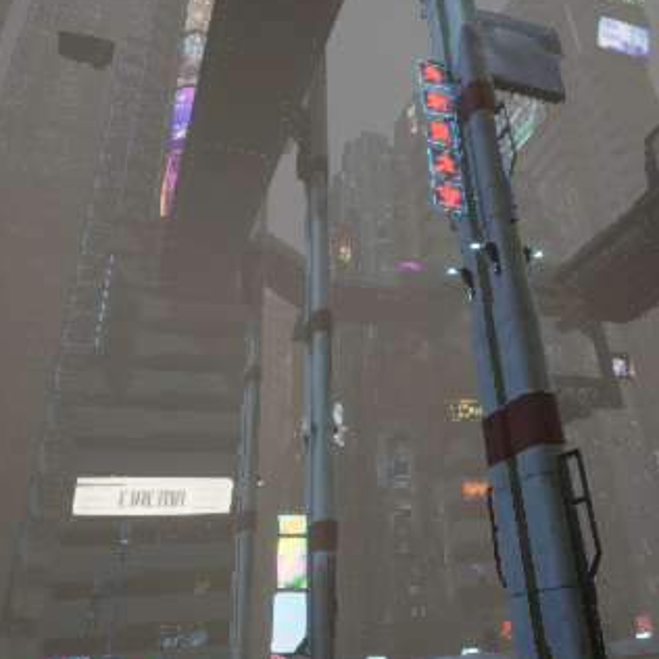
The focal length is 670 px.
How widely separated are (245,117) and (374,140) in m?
33.0

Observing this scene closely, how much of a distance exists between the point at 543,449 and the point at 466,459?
143 feet

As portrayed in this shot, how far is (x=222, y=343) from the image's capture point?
55.6 m

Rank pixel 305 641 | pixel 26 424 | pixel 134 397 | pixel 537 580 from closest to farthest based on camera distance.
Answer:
pixel 537 580, pixel 305 641, pixel 134 397, pixel 26 424

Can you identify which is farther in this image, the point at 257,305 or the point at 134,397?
the point at 134,397

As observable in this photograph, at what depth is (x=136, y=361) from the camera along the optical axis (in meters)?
54.3

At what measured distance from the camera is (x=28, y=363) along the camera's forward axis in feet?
256

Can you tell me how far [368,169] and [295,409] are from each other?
28988 mm

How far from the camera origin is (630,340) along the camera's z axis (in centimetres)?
7189

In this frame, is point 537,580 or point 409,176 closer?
point 537,580

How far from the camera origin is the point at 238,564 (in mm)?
42193

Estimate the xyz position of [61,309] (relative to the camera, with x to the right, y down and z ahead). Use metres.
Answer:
(-30.51, -3.05, 81.26)

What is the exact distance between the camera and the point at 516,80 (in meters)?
20.3

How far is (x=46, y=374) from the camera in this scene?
257 ft

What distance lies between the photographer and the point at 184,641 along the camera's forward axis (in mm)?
48696

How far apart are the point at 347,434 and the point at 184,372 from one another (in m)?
15.7

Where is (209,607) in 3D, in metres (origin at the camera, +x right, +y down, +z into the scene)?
(-7.50, 17.69, 48.52)

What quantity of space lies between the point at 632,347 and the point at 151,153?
178 feet

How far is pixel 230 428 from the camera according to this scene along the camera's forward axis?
2097 inches

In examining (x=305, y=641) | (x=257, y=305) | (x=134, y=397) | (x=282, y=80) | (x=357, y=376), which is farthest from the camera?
(x=357, y=376)

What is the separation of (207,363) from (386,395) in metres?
15.0

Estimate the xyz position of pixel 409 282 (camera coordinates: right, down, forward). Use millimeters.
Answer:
(6508, -3961, 52311)

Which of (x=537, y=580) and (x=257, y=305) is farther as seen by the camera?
(x=257, y=305)
